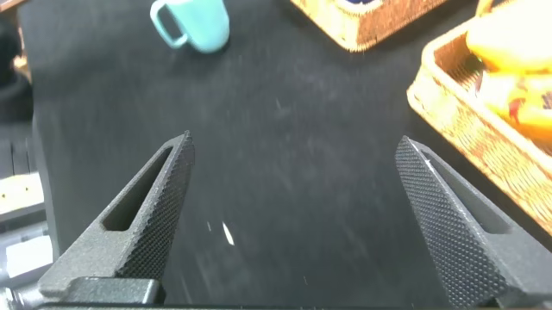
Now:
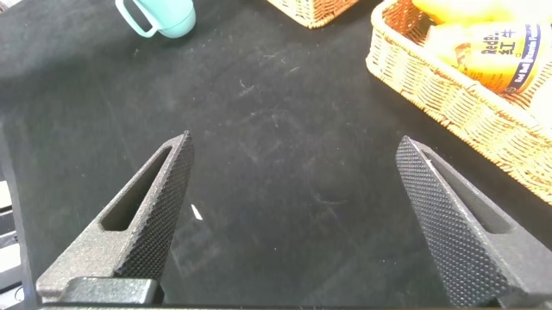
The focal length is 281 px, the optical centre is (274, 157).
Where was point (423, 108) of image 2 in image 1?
[465, 153]
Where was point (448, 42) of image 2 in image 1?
[501, 93]
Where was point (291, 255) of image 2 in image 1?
[323, 290]
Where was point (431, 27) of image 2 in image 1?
[484, 72]
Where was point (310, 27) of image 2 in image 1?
[351, 50]
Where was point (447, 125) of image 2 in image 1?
[488, 174]
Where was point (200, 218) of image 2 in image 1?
[232, 241]
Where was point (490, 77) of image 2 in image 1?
[543, 135]
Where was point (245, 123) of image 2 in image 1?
[280, 147]
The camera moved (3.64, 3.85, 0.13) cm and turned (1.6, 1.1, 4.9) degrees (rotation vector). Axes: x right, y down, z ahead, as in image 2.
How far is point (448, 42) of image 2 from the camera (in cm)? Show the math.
Same point in image 1: (501, 93)
Lens distortion: small
With the camera's turn undone = (501, 93) rotated by (-1.6, -1.1, -4.9) degrees = (485, 84)
Disparity in y = 84 − 42 = 42 px
Pixels from centre = 84 − 157 = -73 px
Depth = (focal length × move down − pixels from centre × move ahead) ÷ disparity = (281 × 3.85 − (-73) × 0.13) ÷ 42 = (1081.85 − (-9.49)) ÷ 42 = 1091.34 ÷ 42 = 26.0 cm
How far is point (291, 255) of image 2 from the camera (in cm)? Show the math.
Same point in image 1: (323, 290)
Lens distortion: small
With the camera's turn undone = (323, 290) rotated by (-1.6, -1.1, -4.9) degrees = (330, 295)
Disparity in y = 295 − 255 = 40 px
Pixels from centre = 295 − 157 = 138 px
Depth = (focal length × move down − pixels from centre × move ahead) ÷ disparity = (281 × 3.85 − 138 × 0.13) ÷ 40 = (1081.85 − 17.94) ÷ 40 = 1063.91 ÷ 40 = 26.6 cm
